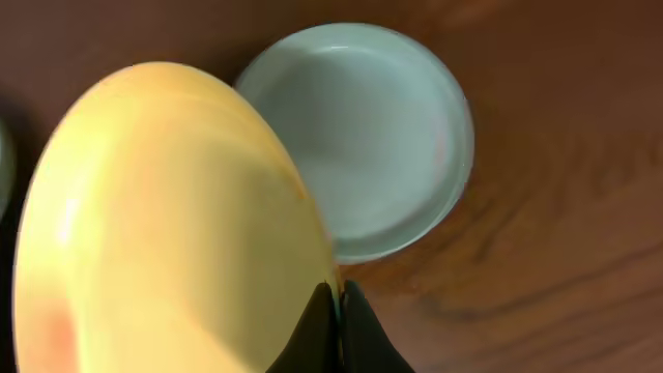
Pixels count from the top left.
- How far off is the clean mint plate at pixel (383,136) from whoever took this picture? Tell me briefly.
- 10.5 in or so.
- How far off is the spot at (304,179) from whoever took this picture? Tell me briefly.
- 10.3 in or so.
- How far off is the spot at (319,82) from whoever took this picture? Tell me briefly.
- 10.8 in or so.
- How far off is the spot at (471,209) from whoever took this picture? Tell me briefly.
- 10.1 in or so.
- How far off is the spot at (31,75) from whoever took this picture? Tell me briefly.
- 11.4 in or so.
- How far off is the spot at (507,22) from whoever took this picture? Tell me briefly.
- 11.3 in or so.
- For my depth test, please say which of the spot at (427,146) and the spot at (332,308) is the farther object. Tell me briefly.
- It's the spot at (427,146).
